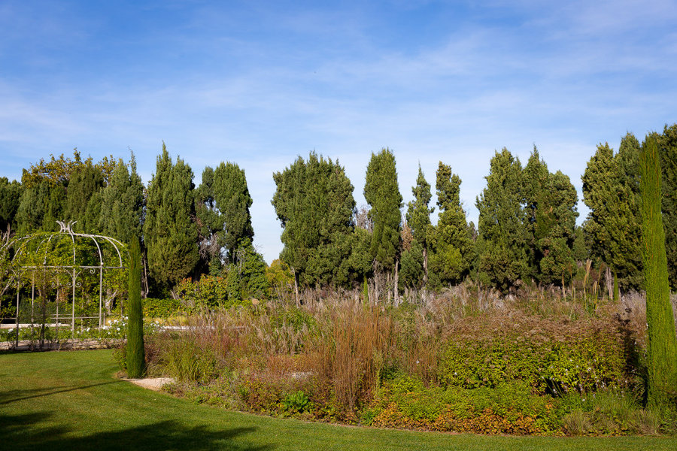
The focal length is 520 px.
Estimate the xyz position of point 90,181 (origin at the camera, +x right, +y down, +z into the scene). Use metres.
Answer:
(-13.67, -2.43, 28.70)

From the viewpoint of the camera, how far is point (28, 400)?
759 centimetres

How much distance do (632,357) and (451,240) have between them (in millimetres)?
16375

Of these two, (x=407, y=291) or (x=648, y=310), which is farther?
(x=407, y=291)

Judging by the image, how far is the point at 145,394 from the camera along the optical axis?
8.55 m

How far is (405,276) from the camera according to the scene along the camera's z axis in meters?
24.7

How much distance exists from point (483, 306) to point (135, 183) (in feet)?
68.3

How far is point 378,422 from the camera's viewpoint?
22.8 ft

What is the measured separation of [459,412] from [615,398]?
2098mm

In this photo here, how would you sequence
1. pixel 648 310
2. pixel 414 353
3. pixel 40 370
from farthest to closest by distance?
pixel 40 370 > pixel 414 353 > pixel 648 310

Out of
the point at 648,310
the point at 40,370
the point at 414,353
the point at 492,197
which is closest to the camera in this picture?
the point at 648,310

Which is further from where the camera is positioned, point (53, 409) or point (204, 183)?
point (204, 183)

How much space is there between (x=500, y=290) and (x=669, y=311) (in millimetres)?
16905

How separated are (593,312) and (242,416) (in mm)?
6315

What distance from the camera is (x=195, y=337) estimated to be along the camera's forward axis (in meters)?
10.1

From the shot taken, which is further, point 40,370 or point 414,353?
point 40,370

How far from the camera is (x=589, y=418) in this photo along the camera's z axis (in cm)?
649

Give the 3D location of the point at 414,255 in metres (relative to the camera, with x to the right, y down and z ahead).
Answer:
(3.64, 1.45, 24.80)

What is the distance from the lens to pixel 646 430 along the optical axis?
20.6 ft

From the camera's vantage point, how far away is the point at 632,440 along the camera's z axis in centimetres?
586

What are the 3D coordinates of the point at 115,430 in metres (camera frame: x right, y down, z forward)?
(-2.64, 2.42, 6.15)

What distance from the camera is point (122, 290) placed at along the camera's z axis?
1720 centimetres

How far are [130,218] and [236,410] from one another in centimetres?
2030
